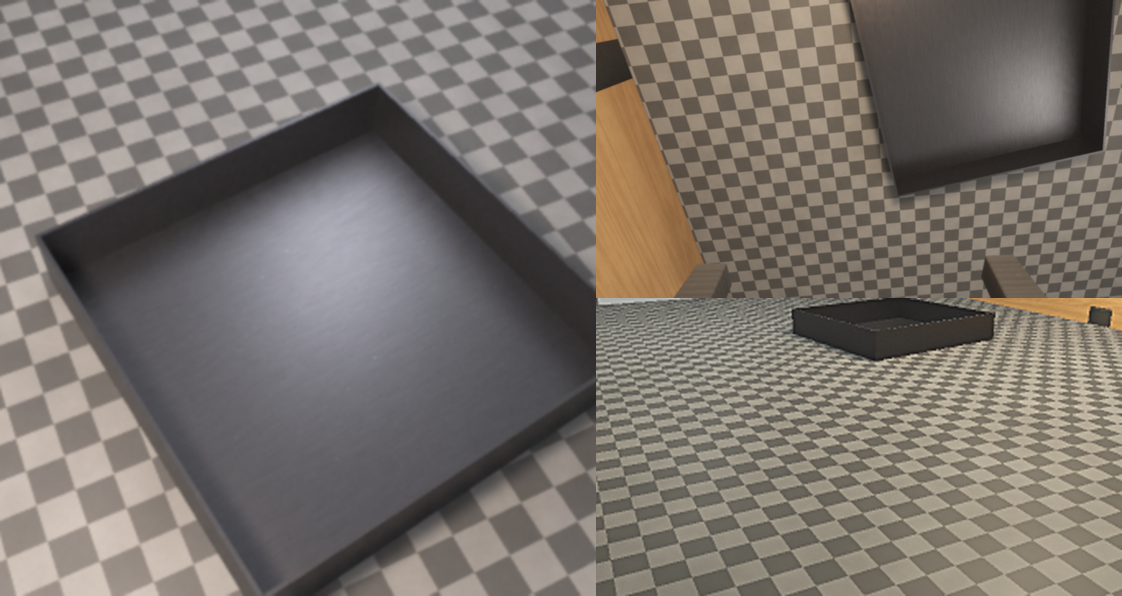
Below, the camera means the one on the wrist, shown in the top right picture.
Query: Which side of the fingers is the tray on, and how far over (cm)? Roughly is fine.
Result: 17 to the right
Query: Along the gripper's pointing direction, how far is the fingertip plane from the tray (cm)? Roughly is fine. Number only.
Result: 33
